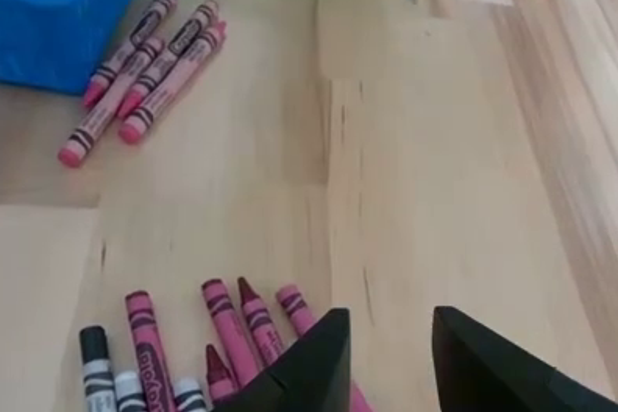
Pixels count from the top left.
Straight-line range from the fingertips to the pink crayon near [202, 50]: 19.6 centimeters.
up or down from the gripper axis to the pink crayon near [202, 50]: Up.
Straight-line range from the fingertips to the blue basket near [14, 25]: 18.8 centimeters.
